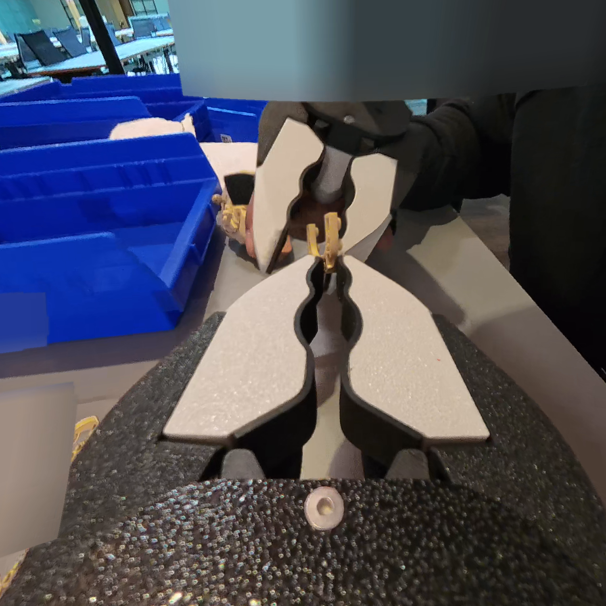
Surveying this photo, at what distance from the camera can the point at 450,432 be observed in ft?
0.206

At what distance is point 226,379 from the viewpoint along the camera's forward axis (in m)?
0.077

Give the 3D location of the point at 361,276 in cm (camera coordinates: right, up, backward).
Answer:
(2.0, 0.9, -10.9)

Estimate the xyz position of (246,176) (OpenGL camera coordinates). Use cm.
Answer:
(-5.6, 12.9, -32.6)

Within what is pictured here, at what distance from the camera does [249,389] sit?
74mm

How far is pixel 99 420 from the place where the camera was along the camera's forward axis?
0.759 feet

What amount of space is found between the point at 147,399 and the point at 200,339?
19 millimetres

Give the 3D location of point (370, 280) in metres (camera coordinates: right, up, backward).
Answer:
(0.023, 0.008, -0.107)

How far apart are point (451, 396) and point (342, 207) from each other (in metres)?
0.174

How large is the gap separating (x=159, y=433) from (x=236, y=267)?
285 mm

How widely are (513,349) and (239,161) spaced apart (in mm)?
407

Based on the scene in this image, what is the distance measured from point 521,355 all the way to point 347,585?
23.3 centimetres

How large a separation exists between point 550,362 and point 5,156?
0.553 m

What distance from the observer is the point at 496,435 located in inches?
2.43

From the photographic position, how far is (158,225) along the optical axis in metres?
0.421

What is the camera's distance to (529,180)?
0.815ft

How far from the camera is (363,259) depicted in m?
0.168

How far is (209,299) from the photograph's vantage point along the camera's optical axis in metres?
0.309
